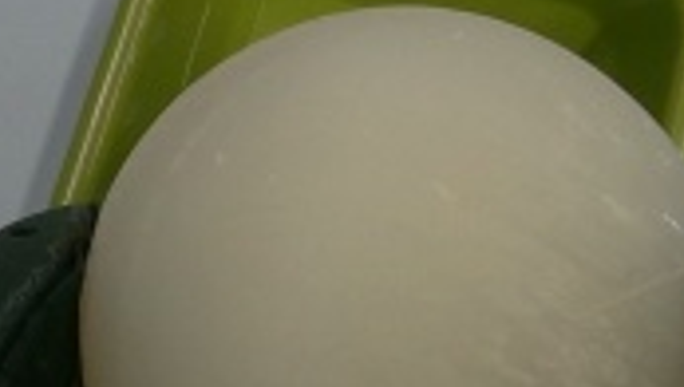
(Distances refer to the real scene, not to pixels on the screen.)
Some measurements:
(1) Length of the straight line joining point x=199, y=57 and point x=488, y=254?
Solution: 8.6 centimeters
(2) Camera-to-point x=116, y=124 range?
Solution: 12.9 centimeters
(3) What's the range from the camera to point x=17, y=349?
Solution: 7.0 centimeters
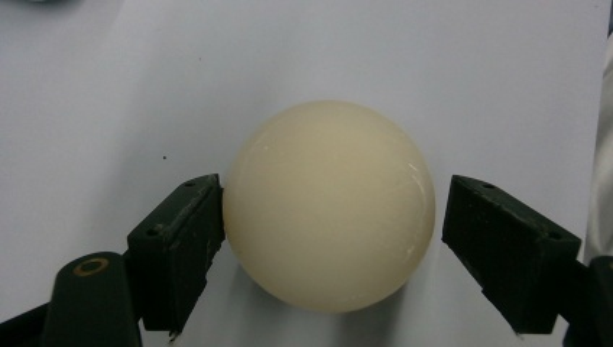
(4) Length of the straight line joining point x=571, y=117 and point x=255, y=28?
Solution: 14.3 centimeters
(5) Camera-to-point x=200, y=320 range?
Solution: 11.6 centimeters
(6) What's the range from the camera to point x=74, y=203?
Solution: 12.3 centimeters
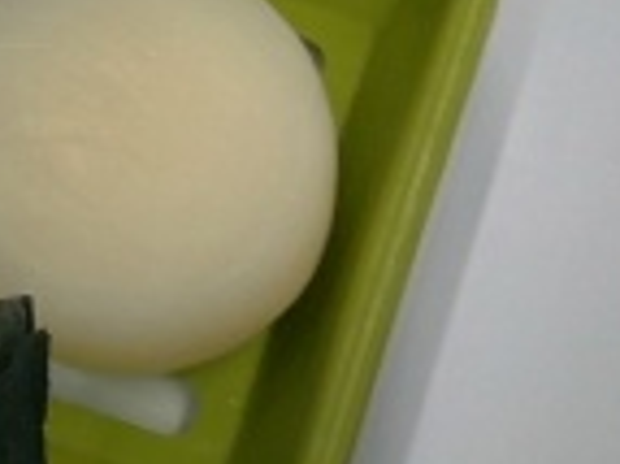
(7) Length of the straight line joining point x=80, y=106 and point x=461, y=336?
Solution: 8.3 centimeters
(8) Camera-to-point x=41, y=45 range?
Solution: 13.8 centimeters
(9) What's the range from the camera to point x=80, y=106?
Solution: 13.6 centimeters
